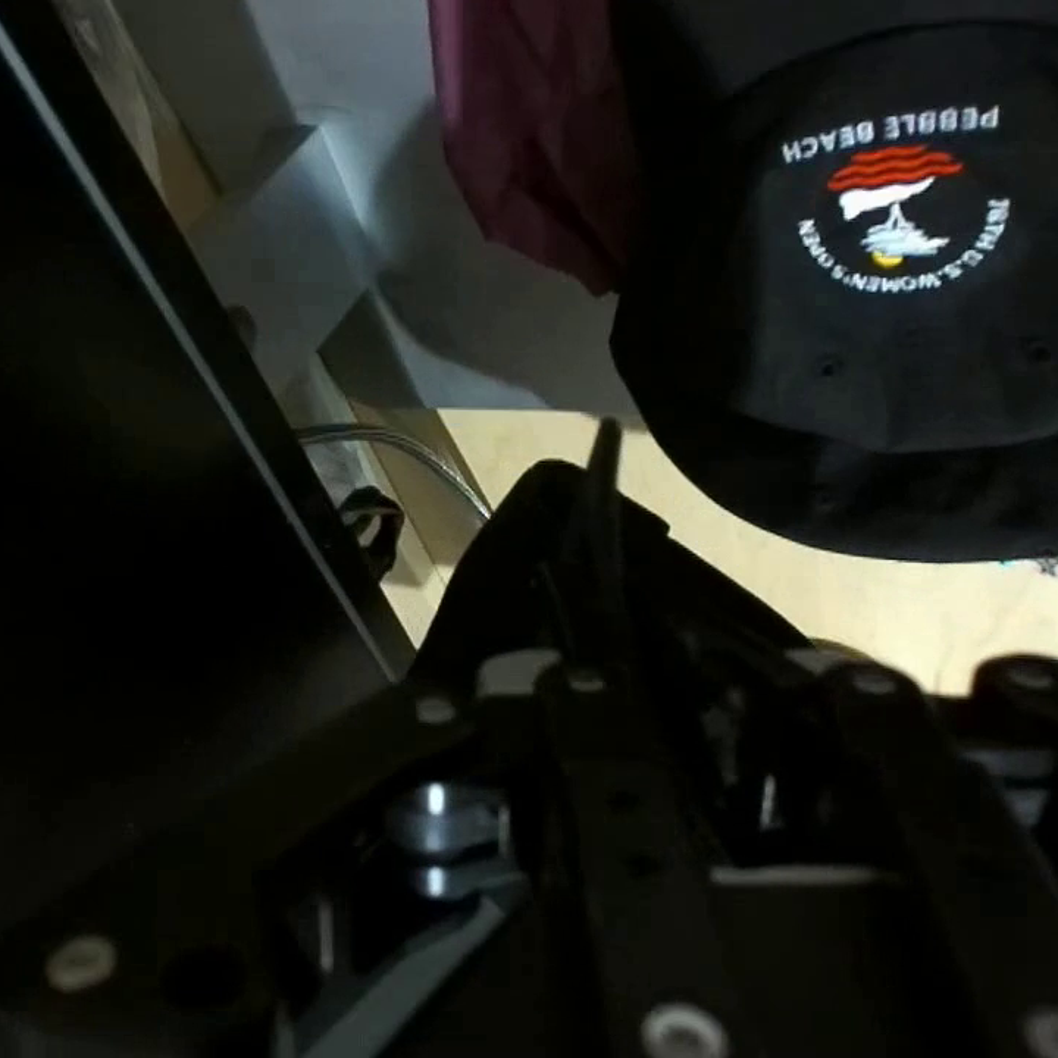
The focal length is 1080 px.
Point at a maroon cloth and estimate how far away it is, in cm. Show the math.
Position in the image: (537, 130)
Edges: (445, 154), (629, 134)
Size in pixels = √((629 - 445)² + (154 - 134)²) = 185 px
Real size ≈ 6.7 cm
Distance = focal length × real size / size in pixels = 1080 × 6.7 / 185 = 39.1 cm
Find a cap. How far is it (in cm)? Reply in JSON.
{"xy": [961, 332], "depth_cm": 30.1}
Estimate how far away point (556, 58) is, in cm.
36.0
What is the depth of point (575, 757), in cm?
10.3
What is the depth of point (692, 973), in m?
0.07
